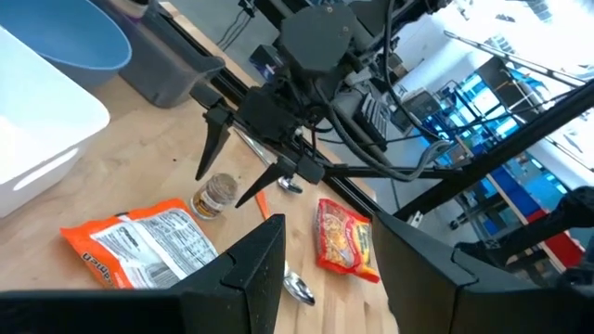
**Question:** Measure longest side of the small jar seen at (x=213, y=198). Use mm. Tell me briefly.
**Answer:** Roughly 62 mm at its longest.

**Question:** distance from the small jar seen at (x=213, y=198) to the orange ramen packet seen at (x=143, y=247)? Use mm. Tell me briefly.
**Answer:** I get 97 mm.

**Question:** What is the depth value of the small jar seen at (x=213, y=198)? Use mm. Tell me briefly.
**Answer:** 352 mm or so.

